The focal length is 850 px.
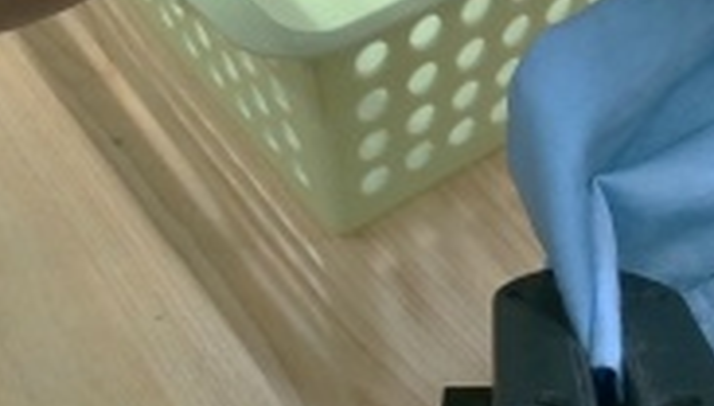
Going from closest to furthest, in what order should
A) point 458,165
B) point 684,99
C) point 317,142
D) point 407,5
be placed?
1. point 684,99
2. point 407,5
3. point 317,142
4. point 458,165

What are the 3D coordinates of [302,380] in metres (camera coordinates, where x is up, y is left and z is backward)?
(-0.047, 0.014, -0.226)

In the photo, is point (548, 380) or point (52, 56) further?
point (52, 56)

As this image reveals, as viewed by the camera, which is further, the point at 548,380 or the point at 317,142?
the point at 317,142

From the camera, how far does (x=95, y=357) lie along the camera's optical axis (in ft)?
0.77

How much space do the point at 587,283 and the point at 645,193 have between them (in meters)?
0.02

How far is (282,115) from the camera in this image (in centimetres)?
22.0

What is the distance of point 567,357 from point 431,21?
0.12 meters

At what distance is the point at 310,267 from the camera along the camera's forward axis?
0.25 metres

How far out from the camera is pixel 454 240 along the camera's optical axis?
0.815 ft

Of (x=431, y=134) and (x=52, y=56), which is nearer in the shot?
(x=431, y=134)

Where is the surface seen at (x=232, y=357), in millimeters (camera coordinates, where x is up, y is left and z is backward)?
(-41, 32, -231)

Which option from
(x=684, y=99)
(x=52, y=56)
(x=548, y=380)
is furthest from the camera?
(x=52, y=56)

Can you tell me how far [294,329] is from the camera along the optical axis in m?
0.23

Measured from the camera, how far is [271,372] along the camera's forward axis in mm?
228

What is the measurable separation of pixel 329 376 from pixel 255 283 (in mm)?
36

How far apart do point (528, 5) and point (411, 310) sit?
0.286 feet

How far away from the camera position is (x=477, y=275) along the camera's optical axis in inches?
9.48

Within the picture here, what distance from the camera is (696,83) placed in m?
0.12

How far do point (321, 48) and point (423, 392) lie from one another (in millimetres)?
94

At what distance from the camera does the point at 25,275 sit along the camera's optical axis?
25.1cm

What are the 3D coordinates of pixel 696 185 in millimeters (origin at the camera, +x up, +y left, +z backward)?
(3, -46, -109)

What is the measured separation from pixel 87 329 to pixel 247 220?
0.05m
